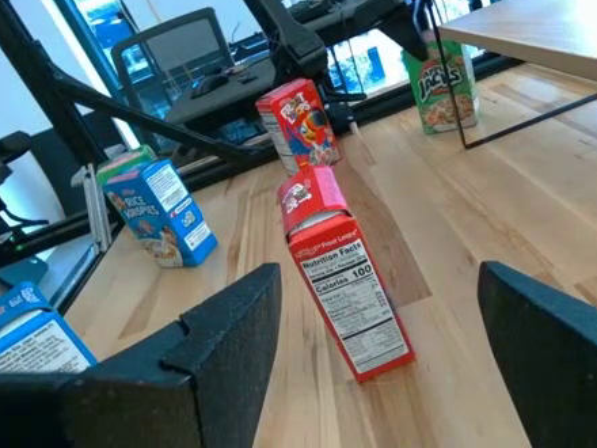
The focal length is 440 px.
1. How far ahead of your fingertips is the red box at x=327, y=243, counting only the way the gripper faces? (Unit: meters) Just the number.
0.117
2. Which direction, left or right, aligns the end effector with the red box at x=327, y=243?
left
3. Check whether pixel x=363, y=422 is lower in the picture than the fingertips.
Yes.
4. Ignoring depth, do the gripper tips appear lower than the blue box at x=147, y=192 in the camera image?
Yes.
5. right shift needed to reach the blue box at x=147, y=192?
No.
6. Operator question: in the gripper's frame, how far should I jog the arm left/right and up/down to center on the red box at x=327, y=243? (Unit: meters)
0.020 left and 0.047 down
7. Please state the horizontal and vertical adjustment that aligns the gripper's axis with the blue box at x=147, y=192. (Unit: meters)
0.221 left and 0.096 down
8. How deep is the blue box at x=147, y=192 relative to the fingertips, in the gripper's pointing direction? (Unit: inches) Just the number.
13.6
